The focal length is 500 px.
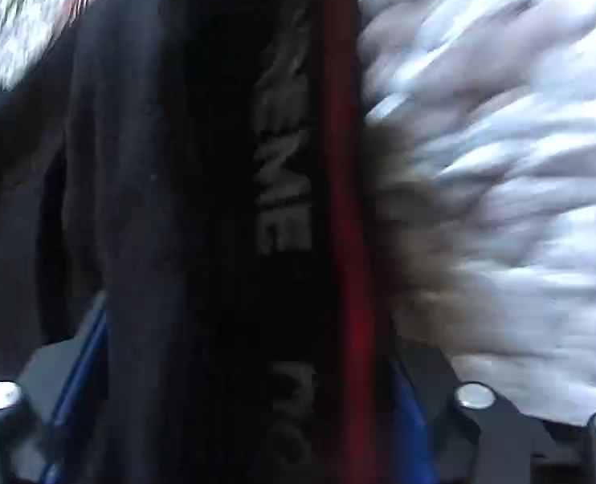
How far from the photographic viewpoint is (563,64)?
0.351 feet

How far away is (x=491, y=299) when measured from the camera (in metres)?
0.119

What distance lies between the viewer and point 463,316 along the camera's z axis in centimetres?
12.3

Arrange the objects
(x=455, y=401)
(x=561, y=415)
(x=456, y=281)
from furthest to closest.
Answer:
(x=456, y=281)
(x=561, y=415)
(x=455, y=401)

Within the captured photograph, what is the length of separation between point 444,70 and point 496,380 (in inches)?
3.32

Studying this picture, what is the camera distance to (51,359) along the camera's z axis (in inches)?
3.61

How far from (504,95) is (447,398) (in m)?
0.078

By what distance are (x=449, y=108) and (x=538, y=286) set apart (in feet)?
0.174

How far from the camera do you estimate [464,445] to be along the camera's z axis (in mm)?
76

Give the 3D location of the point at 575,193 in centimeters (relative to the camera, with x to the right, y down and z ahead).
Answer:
(6.8, -1.0, 10.6)

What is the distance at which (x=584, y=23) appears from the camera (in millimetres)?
102

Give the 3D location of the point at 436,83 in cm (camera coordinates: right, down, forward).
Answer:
(4.0, -4.3, 12.9)

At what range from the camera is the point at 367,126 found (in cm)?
14.2

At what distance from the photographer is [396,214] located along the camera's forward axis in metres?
0.136

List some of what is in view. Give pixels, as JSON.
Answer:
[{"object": "pants", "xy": [171, 153]}]

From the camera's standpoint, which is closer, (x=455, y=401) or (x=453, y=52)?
(x=455, y=401)

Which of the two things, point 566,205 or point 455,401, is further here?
point 566,205

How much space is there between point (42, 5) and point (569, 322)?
39.5 cm
